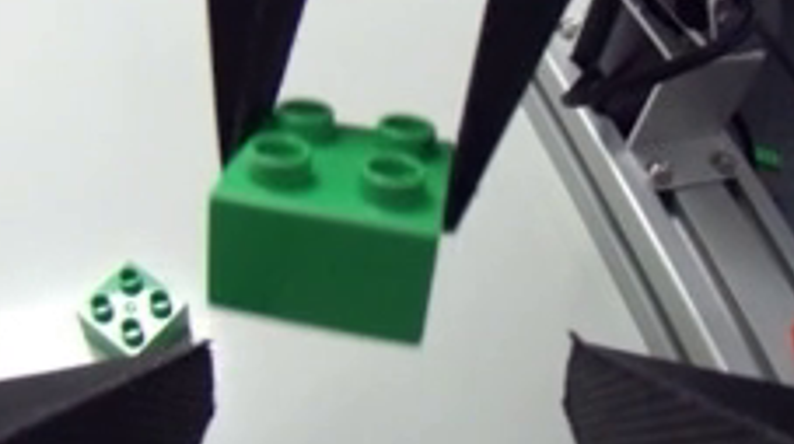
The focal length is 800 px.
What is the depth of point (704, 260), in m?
0.320
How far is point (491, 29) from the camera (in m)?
0.112
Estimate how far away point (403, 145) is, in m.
0.124
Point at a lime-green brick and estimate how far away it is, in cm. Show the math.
Location: (330, 190)
Endpoints: (211, 198), (439, 233)
Apparent size = sqrt((439 - 211)^2 + (233 - 198)^2) = 231 px
True size: about 3.2 cm
Distance = focal length * true size / apparent size = 800 * 3.2 / 231 = 11.1 cm
